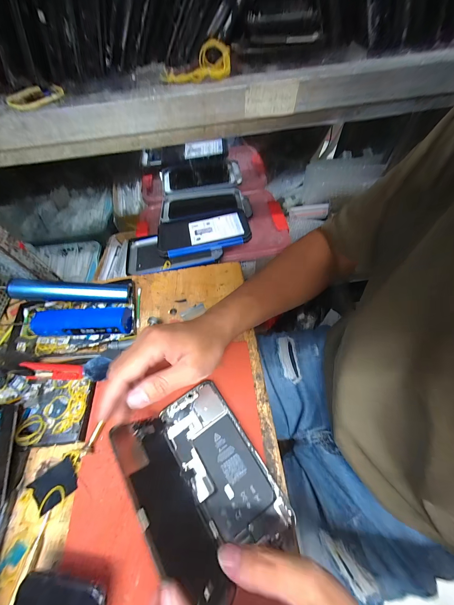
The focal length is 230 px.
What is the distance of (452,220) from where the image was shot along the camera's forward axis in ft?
0.635

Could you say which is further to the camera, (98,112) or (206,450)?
(206,450)

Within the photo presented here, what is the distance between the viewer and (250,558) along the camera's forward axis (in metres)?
0.166

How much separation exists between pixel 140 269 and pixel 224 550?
14.81 inches

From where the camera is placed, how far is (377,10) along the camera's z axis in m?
0.203

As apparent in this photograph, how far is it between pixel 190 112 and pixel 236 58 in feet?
0.231

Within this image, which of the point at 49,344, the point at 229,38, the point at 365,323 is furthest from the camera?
the point at 49,344

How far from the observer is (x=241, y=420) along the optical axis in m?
0.263

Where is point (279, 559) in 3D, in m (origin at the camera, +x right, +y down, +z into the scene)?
(0.038, 0.186, 0.163)

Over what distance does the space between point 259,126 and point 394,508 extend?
0.490 m

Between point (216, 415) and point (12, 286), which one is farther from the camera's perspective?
point (12, 286)

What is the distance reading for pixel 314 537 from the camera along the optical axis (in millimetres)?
335

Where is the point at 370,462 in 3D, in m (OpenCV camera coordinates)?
(0.190, 0.211, 0.299)

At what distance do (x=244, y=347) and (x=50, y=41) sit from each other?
0.367m

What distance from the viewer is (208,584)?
0.562ft

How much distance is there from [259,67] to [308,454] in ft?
1.742

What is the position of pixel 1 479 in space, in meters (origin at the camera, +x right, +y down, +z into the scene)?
(-0.221, 0.173, 0.222)

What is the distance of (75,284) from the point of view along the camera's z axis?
328 mm

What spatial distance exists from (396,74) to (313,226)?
1.161 feet

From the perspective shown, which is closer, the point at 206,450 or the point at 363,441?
the point at 206,450

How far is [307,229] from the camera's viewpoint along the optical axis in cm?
55.7

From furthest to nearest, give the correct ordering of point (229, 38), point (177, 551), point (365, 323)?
point (365, 323)
point (229, 38)
point (177, 551)

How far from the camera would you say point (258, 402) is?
0.911 ft
